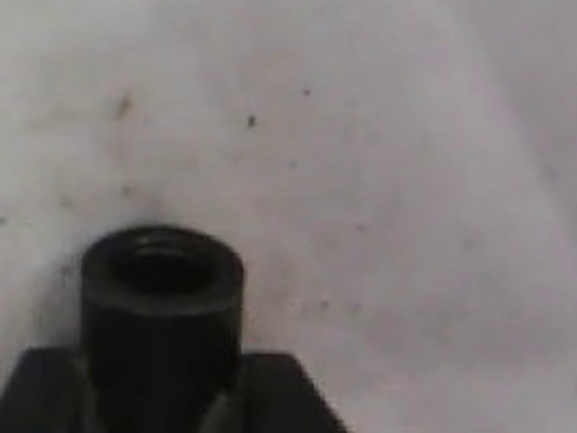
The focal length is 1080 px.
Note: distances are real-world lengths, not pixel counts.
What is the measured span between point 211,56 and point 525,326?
59mm

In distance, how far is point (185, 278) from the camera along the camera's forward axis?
0.379 ft

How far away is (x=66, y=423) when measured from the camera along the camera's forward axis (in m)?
0.10

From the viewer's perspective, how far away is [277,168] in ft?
0.41

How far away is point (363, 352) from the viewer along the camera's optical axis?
0.14m

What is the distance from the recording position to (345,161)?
0.13 m

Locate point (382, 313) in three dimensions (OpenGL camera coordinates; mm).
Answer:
(11, -12, -139)

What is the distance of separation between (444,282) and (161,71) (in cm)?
4.8

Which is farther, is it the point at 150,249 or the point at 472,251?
the point at 472,251

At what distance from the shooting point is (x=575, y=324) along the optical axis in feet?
0.49

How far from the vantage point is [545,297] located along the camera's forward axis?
0.480 ft

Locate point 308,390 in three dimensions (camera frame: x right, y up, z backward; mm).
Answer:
(2, -16, -106)

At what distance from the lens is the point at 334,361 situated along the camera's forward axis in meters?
0.14

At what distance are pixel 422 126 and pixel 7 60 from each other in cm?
4.9

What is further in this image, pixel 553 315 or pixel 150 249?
pixel 553 315

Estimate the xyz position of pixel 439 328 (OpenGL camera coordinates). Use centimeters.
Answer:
(1.9, -1.4, -14.3)

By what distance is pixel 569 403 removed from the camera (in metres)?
0.16

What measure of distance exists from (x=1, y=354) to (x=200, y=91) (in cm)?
3.9

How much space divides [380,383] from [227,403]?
3.6 centimetres
